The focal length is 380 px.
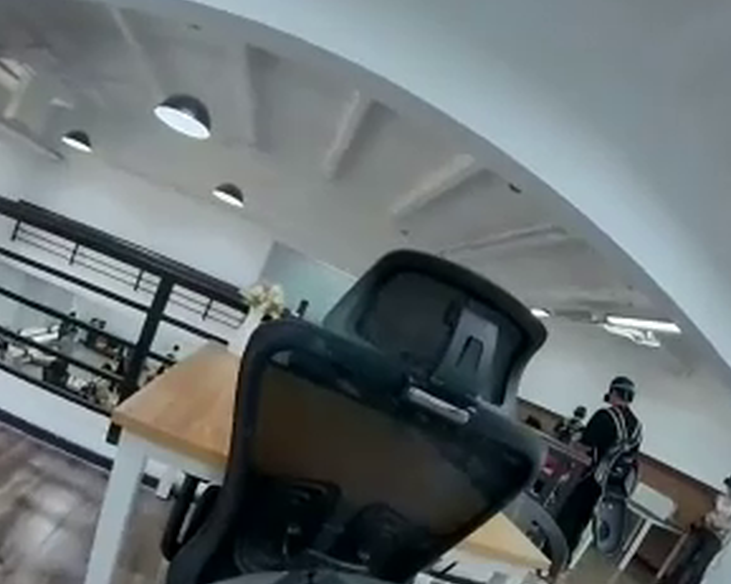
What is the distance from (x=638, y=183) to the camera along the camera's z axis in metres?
2.079

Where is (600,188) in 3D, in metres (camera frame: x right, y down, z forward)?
(1.277, -0.605, 2.004)

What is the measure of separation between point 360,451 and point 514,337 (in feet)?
0.972

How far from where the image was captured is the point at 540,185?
1.948 metres

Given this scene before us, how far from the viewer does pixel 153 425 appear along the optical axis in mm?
548

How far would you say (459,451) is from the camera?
0.556m

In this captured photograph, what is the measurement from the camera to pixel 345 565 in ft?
1.944

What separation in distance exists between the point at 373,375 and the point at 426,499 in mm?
276

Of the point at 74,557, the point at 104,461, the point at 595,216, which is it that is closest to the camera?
the point at 74,557

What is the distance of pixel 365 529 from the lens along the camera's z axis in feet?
1.980

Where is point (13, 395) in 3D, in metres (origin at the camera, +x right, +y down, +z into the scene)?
(-1.657, 0.404, 1.312)

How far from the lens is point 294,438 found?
1.779ft

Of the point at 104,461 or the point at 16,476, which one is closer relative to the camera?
the point at 16,476

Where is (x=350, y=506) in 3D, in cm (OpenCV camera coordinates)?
(-1.9, 37.1, 59.3)

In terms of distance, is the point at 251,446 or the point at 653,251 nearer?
the point at 251,446

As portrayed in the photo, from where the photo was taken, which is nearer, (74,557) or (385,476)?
(385,476)

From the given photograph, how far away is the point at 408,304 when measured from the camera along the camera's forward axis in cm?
55.5

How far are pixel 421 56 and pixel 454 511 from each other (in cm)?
191.9

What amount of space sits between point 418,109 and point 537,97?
0.656 meters

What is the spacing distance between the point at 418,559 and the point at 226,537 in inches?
14.41

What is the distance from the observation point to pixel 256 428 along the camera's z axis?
1.717 ft

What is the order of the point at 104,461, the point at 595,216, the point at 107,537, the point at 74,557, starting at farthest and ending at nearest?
the point at 595,216 → the point at 104,461 → the point at 74,557 → the point at 107,537

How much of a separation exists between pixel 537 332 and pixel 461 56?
1.782 m
